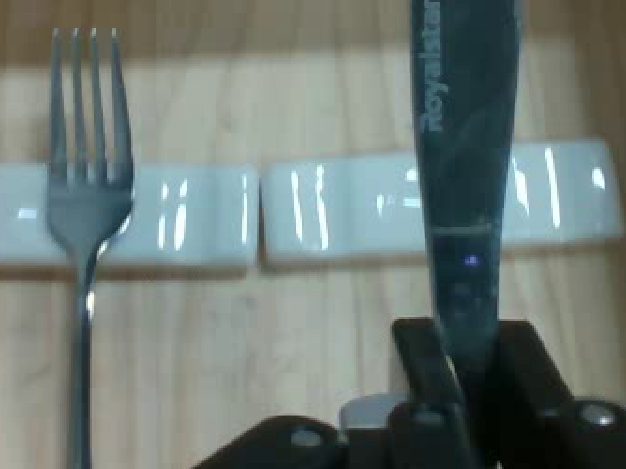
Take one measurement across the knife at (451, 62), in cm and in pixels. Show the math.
True size: about 1.5 cm
Opposite edges: (414, 63), (518, 62)
Size in the image = sqrt((518 - 414)^2 + (63 - 62)^2) = 104 px
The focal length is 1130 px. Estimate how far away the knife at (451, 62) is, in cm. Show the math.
Distance = focal length * true size / size in the image = 1130 * 1.5 / 104 = 16.3 cm
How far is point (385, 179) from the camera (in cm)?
36.5
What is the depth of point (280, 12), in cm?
39.9
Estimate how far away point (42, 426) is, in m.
0.35
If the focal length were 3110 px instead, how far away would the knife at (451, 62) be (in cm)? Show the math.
Distance = focal length * true size / size in the image = 3110 * 1.5 / 104 = 44.9 cm
